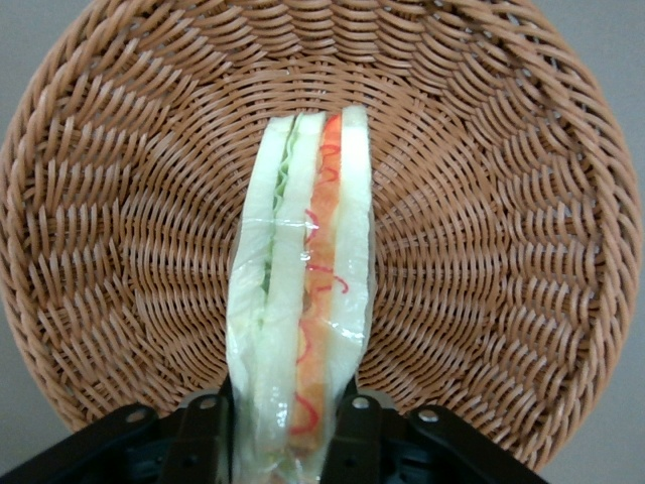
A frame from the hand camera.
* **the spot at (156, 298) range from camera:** 22.9 cm
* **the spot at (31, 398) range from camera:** 26.5 cm
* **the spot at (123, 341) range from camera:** 22.7 cm
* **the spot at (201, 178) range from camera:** 21.1 cm
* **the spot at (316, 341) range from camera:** 12.3 cm
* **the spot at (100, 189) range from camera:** 20.5 cm
